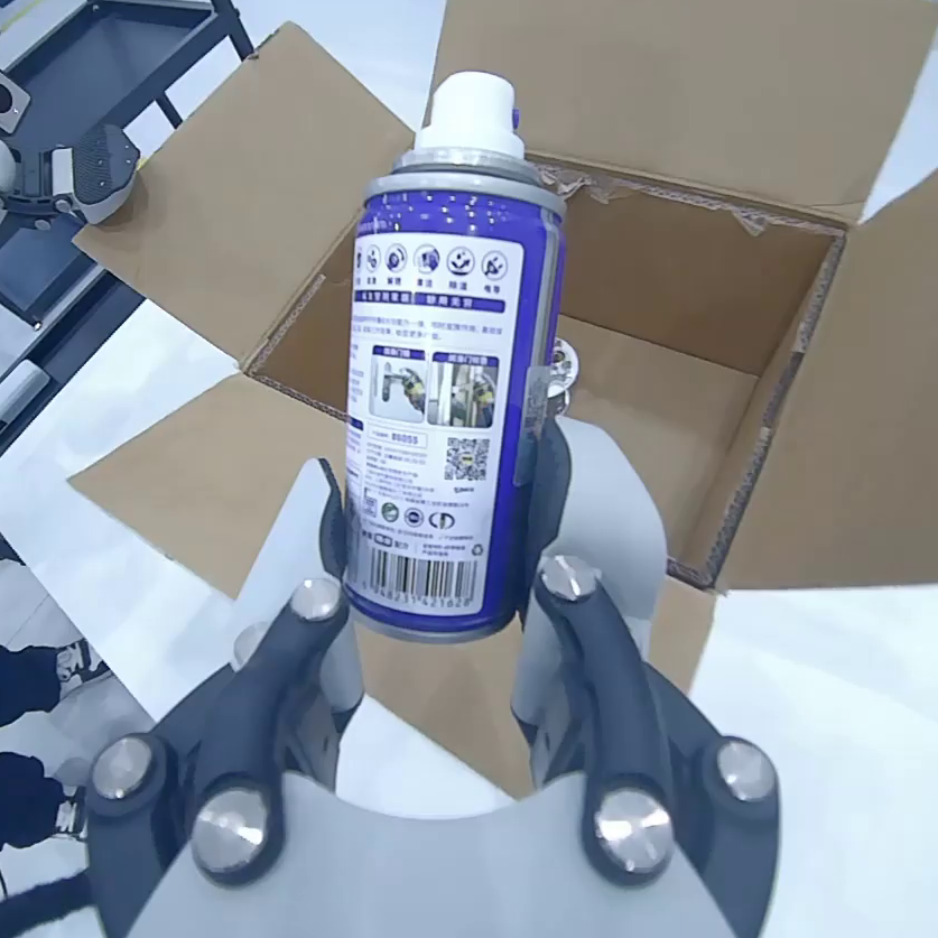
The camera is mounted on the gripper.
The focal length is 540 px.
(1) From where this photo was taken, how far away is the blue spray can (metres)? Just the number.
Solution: 0.096
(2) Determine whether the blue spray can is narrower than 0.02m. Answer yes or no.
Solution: no
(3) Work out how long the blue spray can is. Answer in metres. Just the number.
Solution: 0.110
